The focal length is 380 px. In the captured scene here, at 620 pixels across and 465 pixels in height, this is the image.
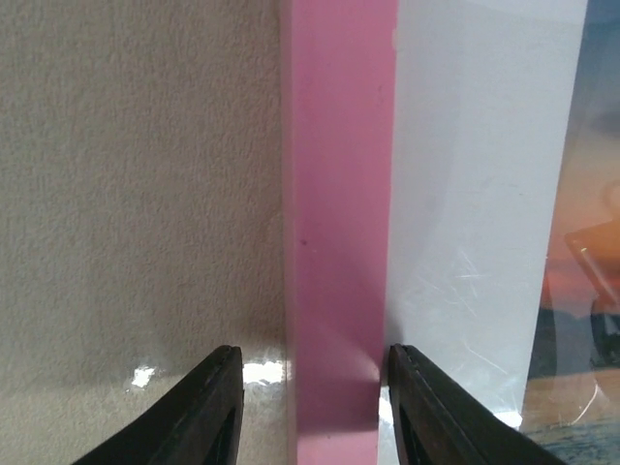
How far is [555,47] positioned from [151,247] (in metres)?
0.11

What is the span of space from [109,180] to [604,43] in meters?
0.13

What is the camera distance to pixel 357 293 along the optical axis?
80 mm

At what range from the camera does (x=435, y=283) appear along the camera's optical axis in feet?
0.34

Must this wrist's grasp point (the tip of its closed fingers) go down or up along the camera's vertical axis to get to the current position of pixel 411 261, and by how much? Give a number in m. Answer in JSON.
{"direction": "up", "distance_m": 0.026}

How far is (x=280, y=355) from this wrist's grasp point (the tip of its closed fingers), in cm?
1.2

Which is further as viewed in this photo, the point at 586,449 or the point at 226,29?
the point at 586,449

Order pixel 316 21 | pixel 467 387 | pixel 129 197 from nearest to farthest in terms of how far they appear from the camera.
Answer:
pixel 316 21 → pixel 129 197 → pixel 467 387

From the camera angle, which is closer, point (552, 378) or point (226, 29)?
point (226, 29)

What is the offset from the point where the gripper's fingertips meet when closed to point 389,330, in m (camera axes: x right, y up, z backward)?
(0.020, 0.007, -0.009)

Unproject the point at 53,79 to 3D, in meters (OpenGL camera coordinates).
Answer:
(-0.054, 0.032, -0.079)

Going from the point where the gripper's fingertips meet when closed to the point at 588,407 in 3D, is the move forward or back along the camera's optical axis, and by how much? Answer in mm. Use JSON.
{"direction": "forward", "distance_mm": 23}

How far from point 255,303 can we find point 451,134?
6.7cm

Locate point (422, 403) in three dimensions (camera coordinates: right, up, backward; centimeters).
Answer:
(2.0, -3.1, -6.8)

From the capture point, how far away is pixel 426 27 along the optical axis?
0.09 m

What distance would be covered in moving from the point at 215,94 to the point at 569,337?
0.12 meters

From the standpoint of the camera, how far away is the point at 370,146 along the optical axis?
2.86 inches

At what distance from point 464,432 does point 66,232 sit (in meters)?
0.09

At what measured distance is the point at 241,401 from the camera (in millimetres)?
95

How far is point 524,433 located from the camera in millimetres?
117

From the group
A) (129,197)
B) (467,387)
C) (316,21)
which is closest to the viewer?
(316,21)

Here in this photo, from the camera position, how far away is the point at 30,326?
0.294 feet

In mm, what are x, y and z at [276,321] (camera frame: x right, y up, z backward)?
(-9, -23, -100)

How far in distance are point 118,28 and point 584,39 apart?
11.2cm

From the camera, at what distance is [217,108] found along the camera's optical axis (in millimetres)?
86

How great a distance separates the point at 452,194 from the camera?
0.10m

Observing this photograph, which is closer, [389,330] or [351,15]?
[351,15]
